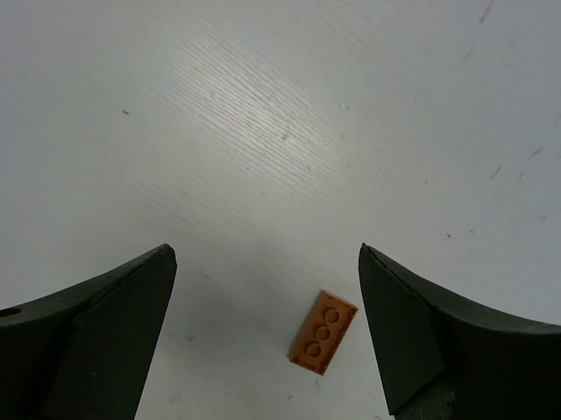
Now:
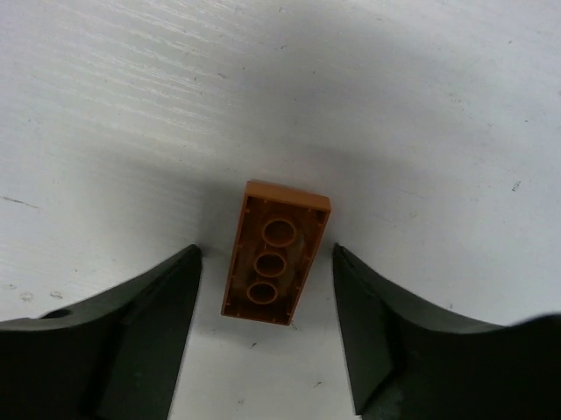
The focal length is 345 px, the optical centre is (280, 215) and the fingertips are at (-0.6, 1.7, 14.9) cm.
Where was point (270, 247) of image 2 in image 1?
[325, 323]
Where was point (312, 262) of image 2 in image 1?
[344, 334]
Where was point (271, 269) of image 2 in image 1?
[322, 336]
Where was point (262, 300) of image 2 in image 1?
[314, 354]
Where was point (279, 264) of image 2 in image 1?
[327, 334]
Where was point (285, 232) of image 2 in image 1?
[334, 316]
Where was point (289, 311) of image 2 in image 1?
[325, 365]
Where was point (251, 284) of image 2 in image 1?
[311, 343]
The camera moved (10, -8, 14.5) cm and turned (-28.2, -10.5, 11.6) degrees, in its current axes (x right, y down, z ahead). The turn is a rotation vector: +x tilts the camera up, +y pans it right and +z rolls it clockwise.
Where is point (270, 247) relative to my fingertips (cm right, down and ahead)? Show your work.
Same point in image 1: (325, 323)
Lens distortion: small
Corrected for the turn = (325, 323) rotated by (28.2, 10.5, -11.6) degrees = (395, 132)
Shift in x = 395 - 270 = 125 px
Pixels from centre = 395 - 280 = 115 px
Depth = (focal length × move right - pixels from centre × move ahead) / shift = (345 × 10 - 115 × 14.5) / 125 = (3450 - 1667.5) / 125 = 1782.5 / 125 = 14.3 cm
Right of the camera = (x - centre x) × depth / focal length = (270 - 280) × 14.3 / 345 = -0.4 cm
Down from the camera = (y - centre y) × depth / focal length = (247 - 215) × 14.3 / 345 = 1.3 cm
From the fingertips = (right, down, depth) - fingertips = (-0.4, 1.3, 14.3) - (-0.6, 1.7, 14.9) = (0.2, -0.4, -0.6) cm
Would closing now pinch that exact spot? yes
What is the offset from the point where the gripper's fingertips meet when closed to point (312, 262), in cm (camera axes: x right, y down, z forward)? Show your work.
Same point in image 1: (344, 334)
Lens distortion: small
Corrected for the turn = (344, 334) rotated by (28.2, 10.5, -11.6) degrees = (416, 139)
Shift in y = 139 - 262 = -123 px
Pixels from centre = 139 - 215 = -76 px
Depth = (focal length × move down - pixels from centre × move ahead) / shift = (345 × (-8) - (-76) × 14.5) / (-123) = (-2760 - (-1102)) / (-123) = -1658 / (-123) = 13.5 cm
Right of the camera = (x - centre x) × depth / focal length = (312 - 280) × 13.5 / 345 = 1.3 cm
Down from the camera = (y - centre y) × depth / focal length = (262 - 215) × 13.5 / 345 = 1.8 cm
From the fingertips = (right, down, depth) - fingertips = (1.3, 1.8, 13.5) - (-0.6, 1.7, 14.9) = (1.9, 0.1, -1.4) cm
Would closing now pinch that exact spot? maybe
